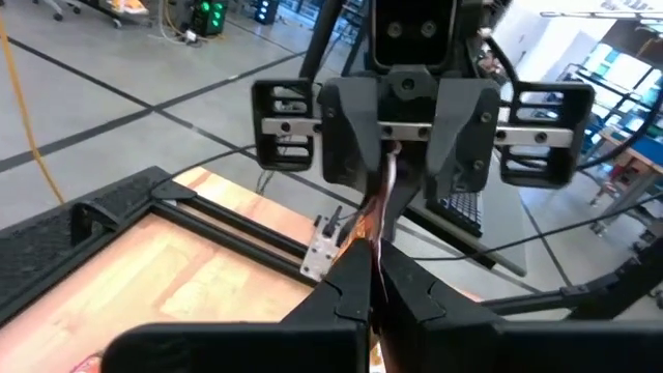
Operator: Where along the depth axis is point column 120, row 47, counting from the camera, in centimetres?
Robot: 311.3 centimetres
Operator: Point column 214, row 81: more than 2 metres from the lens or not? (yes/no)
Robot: yes
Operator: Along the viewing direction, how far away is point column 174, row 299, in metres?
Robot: 0.473 metres
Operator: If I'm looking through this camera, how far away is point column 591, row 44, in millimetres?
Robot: 4192 millimetres
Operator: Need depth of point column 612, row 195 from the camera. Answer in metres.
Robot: 4.371 metres
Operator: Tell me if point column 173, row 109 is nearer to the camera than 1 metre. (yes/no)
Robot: no
